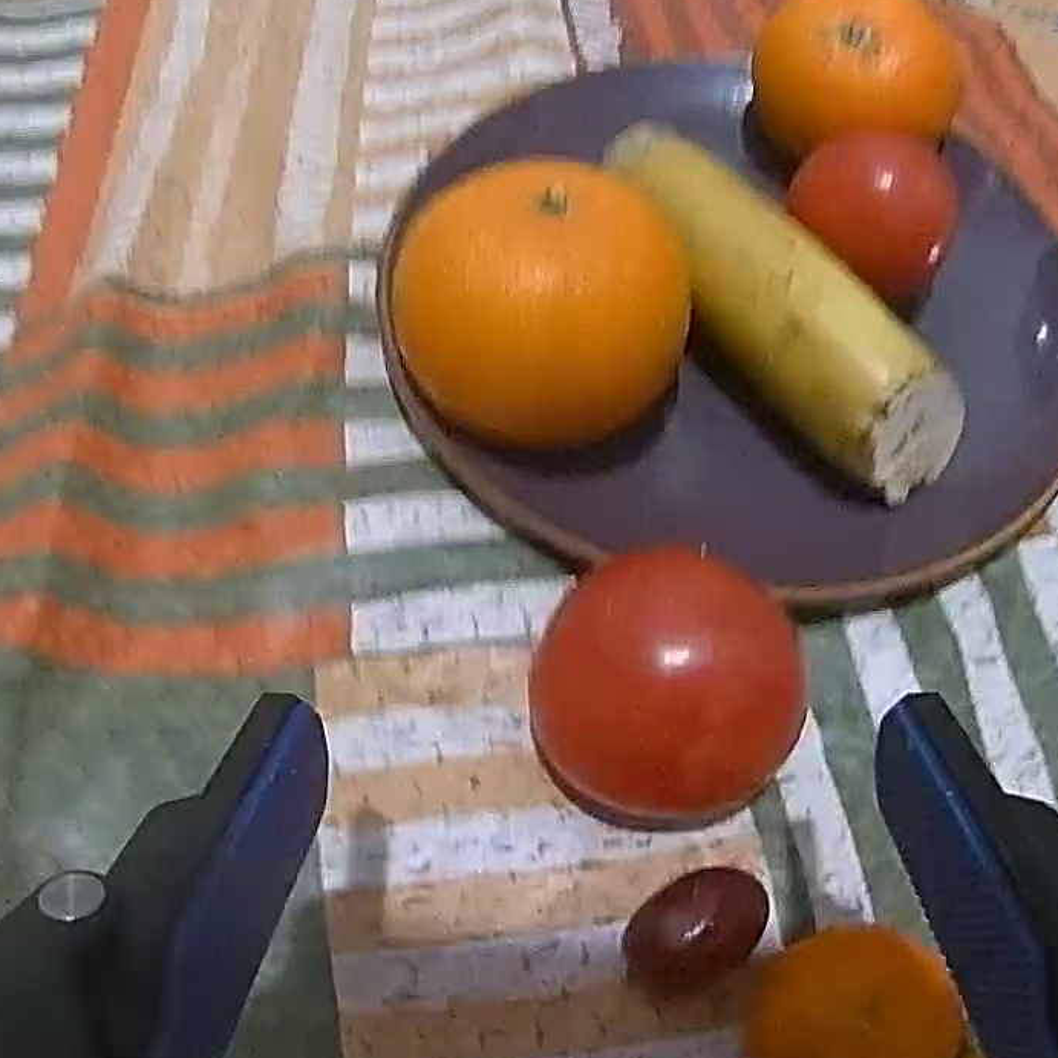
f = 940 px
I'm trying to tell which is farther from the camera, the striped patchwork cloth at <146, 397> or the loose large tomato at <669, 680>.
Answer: the striped patchwork cloth
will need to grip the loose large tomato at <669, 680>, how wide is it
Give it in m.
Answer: 0.048 metres
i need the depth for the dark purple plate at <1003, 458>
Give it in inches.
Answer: 8.5 inches
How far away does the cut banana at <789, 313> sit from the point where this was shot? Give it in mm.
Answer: 206 millimetres
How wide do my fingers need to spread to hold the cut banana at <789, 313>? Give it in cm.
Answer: 3.6 centimetres
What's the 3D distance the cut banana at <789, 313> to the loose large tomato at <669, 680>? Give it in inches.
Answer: 3.7 inches
